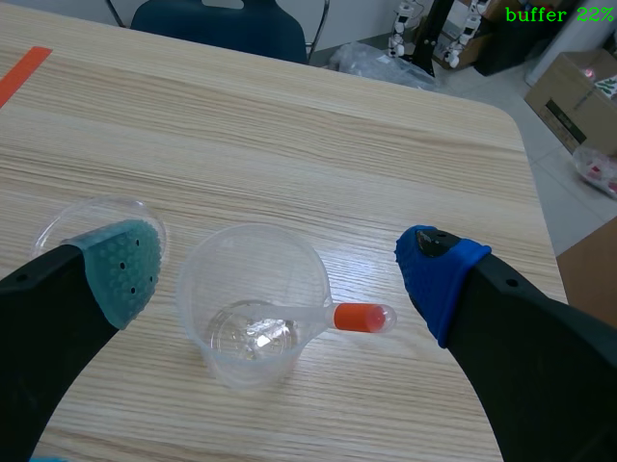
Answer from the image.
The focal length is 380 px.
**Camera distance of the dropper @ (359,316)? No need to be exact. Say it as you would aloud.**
sixteen centimetres

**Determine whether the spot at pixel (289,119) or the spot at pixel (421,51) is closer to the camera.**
the spot at pixel (289,119)

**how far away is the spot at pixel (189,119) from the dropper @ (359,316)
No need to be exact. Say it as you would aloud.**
twenty-nine centimetres

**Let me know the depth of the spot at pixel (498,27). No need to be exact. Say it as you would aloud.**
one hundred sixty-four centimetres

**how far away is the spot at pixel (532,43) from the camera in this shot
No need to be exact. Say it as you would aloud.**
one hundred seventy-nine centimetres

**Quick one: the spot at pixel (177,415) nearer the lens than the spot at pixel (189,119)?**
yes

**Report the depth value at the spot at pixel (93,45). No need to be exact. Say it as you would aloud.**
forty centimetres

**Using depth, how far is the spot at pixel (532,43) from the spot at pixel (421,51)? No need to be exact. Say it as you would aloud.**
sixty-five centimetres

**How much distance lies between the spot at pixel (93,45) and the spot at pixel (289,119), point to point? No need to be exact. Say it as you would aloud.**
twenty-three centimetres

